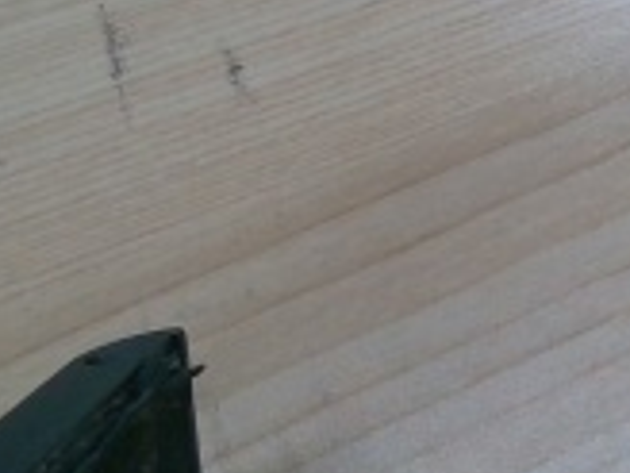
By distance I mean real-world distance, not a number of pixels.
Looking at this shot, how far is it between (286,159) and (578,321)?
0.193 feet

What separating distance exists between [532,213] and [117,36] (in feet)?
0.31

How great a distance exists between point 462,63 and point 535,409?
0.07 m

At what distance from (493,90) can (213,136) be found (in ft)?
0.17

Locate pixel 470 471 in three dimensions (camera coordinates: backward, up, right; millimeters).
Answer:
(-109, -32, 21)

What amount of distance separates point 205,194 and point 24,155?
37mm

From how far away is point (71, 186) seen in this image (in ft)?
0.52

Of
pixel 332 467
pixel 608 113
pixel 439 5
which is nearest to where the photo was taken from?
pixel 332 467

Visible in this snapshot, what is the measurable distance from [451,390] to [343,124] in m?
0.06

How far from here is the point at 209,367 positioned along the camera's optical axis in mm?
129

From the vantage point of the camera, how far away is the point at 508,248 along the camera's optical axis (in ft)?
0.42

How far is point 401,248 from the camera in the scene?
133mm

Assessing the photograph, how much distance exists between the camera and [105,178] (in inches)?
6.16

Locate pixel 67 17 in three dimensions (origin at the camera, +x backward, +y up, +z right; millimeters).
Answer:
(-185, 44, -49)

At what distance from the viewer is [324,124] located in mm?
152

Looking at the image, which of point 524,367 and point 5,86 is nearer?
point 524,367

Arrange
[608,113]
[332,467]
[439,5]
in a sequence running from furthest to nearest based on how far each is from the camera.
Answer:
1. [439,5]
2. [608,113]
3. [332,467]

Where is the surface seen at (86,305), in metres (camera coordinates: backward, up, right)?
(-0.141, -0.011, -0.036)

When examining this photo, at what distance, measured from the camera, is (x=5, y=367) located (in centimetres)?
13.8

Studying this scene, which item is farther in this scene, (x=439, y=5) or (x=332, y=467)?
(x=439, y=5)

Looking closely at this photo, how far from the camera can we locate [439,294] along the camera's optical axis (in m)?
0.13

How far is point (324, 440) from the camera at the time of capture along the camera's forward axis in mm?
117

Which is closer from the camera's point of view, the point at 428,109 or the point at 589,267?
the point at 589,267
